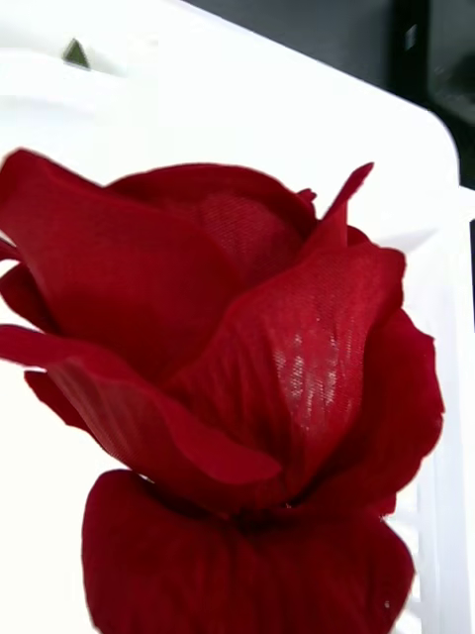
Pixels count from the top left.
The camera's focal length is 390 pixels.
(1) Which object lies further away from the lens, point (x=46, y=73) or point (x=187, y=73)?
Solution: point (x=187, y=73)
(2) Which object lies further away from the lens, point (x=67, y=50) or point (x=299, y=158)?
Solution: point (x=299, y=158)
(3) Which object lies further away from the lens, point (x=37, y=133) or point (x=266, y=142)?
Solution: point (x=266, y=142)
(4) What's the distance from my viewpoint to point (x=211, y=58), in inches? Number only.
Solution: 11.2
(5) Point (x=67, y=50) and point (x=46, y=73): distance, in inches? Number only.
Solution: 1.0
(6) how far between point (x=211, y=58) and point (x=266, y=142)
In inches, please. Number only.
Solution: 2.8
